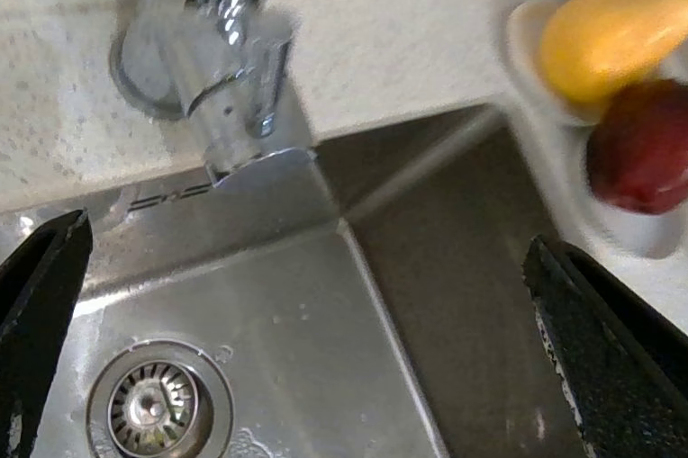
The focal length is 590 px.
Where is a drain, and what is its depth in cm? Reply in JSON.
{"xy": [159, 409], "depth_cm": 47.1}
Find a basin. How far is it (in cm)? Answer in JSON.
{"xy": [308, 300], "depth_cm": 55.4}
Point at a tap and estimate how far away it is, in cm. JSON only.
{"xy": [200, 52], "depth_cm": 23.6}
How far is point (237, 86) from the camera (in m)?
0.234
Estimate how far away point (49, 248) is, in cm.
11.1
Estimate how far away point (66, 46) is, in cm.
28.7
